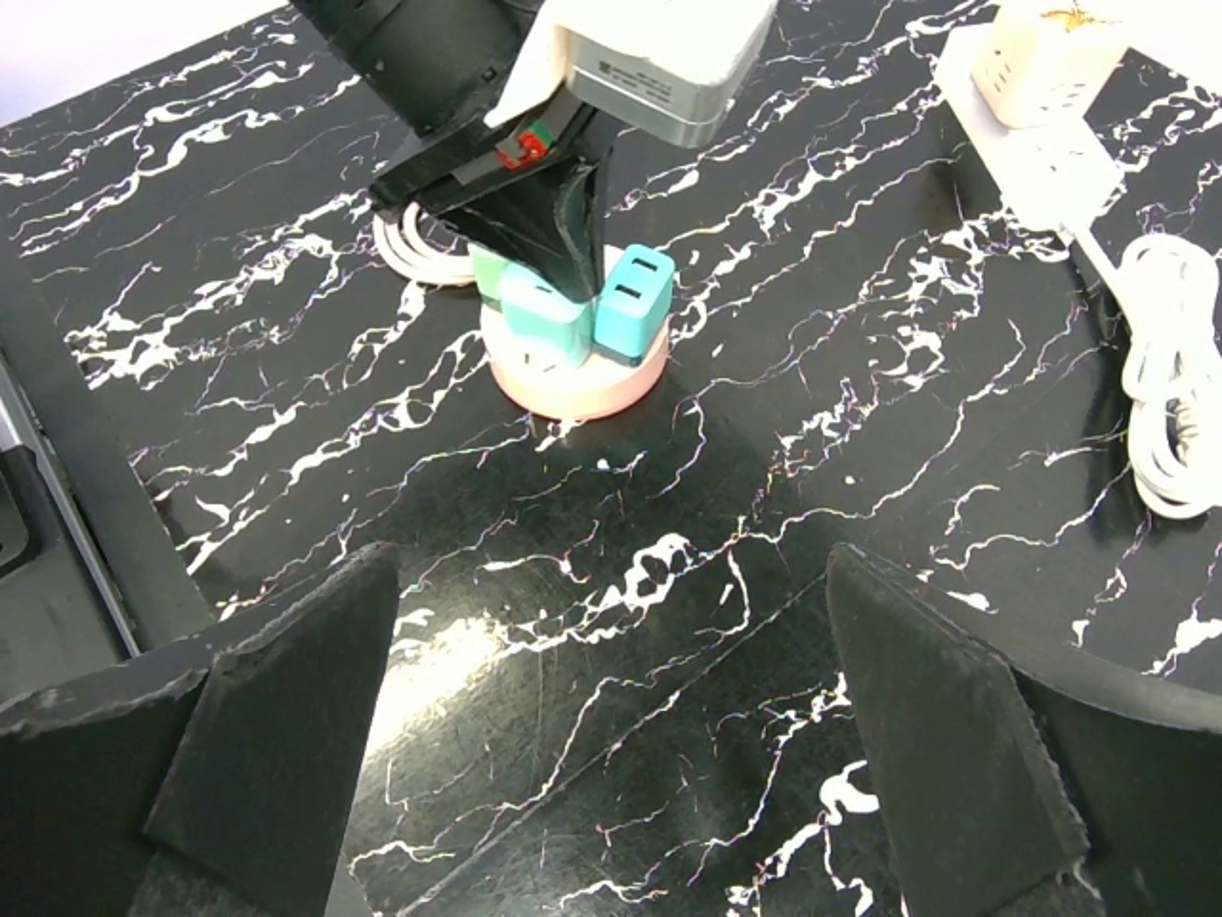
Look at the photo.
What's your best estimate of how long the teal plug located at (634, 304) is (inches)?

close to 2.2 inches

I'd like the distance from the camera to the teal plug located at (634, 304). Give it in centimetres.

That's 34.1 centimetres.

